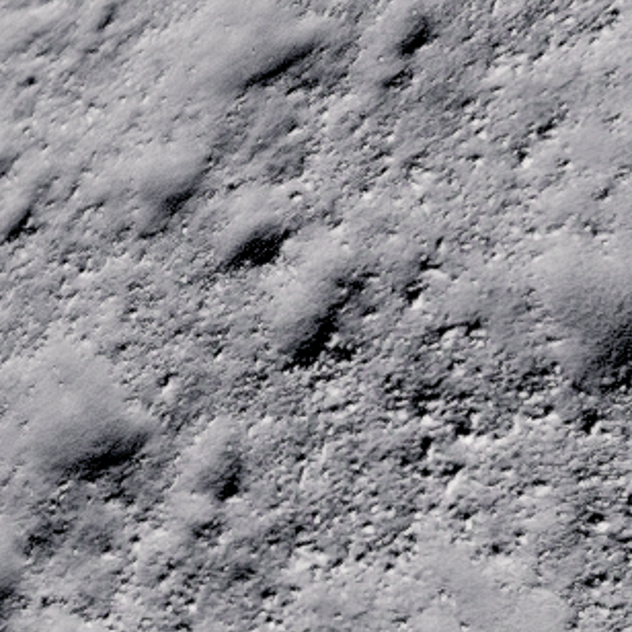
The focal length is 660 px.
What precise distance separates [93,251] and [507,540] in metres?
4.64

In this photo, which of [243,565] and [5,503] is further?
[5,503]

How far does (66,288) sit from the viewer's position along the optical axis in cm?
670

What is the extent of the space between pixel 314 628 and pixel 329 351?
1976 mm

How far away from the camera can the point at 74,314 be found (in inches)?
258

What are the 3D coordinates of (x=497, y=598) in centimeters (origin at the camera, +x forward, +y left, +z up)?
(454, -109, -174)

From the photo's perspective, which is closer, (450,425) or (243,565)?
(450,425)

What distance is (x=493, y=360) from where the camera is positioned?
4906mm

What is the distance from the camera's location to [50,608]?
19.0 feet

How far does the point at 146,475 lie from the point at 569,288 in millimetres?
3706

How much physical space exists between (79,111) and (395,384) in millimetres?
5070

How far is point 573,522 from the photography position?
14.7 ft

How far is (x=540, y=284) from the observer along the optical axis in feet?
16.1

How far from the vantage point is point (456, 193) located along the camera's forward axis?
5.32m

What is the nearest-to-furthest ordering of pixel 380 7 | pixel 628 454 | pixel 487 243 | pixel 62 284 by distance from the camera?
1. pixel 628 454
2. pixel 487 243
3. pixel 380 7
4. pixel 62 284

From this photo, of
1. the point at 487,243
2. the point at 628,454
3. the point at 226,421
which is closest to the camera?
the point at 628,454

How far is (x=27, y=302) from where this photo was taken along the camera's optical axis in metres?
6.87

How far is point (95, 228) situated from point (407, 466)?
404 centimetres

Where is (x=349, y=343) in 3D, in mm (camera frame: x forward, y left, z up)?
(5346, -232, -197)

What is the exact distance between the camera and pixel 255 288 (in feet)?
19.1

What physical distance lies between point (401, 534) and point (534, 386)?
4.47ft

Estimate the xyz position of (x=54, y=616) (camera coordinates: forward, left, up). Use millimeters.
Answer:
(5759, 2326, -2625)

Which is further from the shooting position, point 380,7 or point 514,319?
point 380,7
